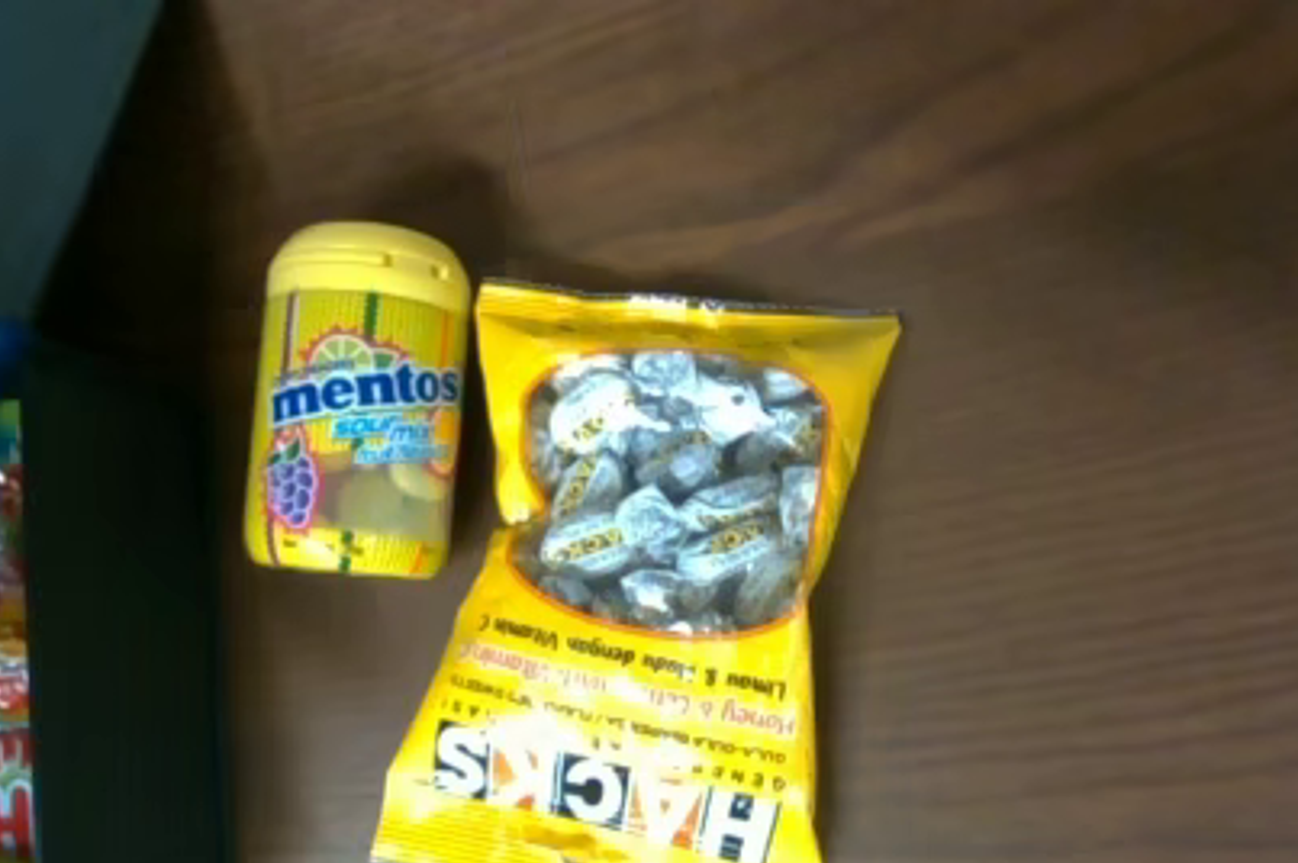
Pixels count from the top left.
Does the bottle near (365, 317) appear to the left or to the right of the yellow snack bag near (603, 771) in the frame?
Left
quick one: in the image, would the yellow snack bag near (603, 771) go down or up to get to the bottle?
Up
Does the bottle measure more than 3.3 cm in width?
Yes
